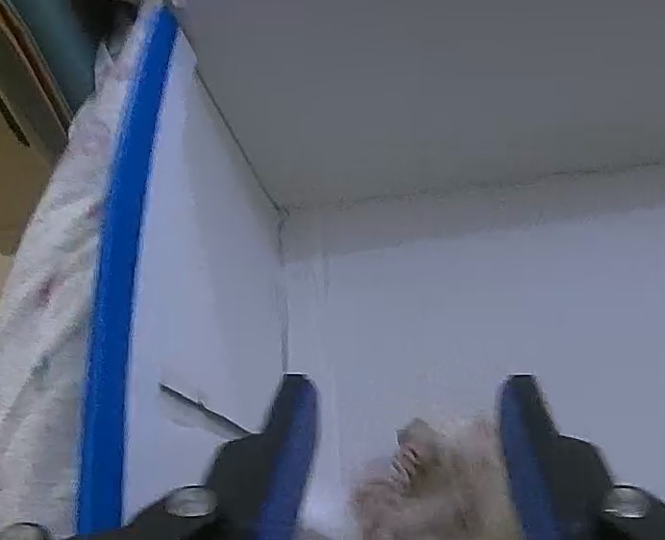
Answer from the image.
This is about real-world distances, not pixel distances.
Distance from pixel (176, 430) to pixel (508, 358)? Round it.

12 cm.

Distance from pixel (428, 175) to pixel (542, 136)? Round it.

5 cm.

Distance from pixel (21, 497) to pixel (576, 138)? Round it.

29 cm.

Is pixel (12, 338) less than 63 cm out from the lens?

Yes.

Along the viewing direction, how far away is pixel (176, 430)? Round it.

13 cm.

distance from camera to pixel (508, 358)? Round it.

21 cm.

